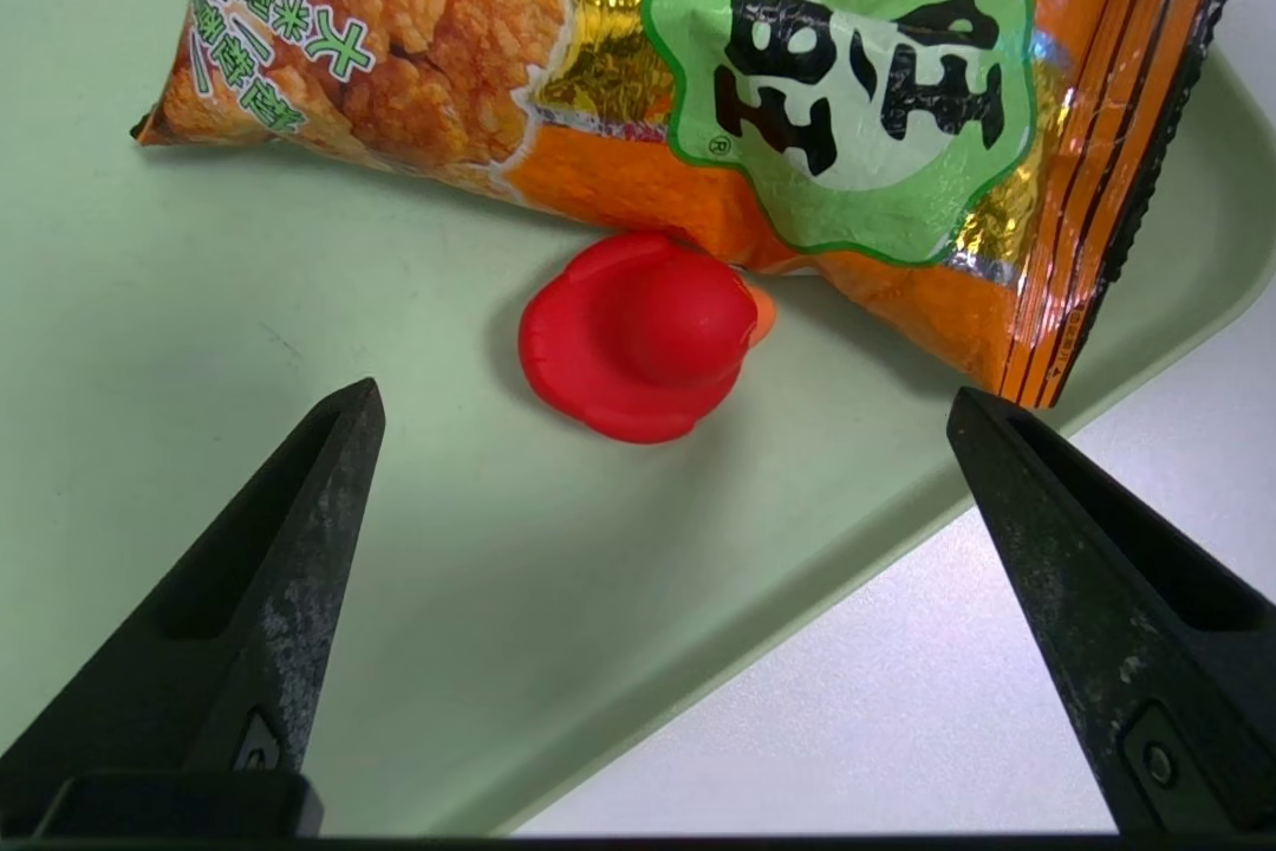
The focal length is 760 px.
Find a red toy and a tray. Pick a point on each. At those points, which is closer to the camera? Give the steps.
Red toy: at (629, 342), depth ≈ 15.4 cm
Tray: at (88, 353), depth ≈ 18.1 cm
Depths: 15.4 < 18.1
Answer: red toy
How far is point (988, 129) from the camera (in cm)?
13.2
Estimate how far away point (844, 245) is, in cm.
14.6
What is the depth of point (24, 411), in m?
0.180
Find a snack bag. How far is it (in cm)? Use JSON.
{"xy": [606, 179], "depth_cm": 15.1}
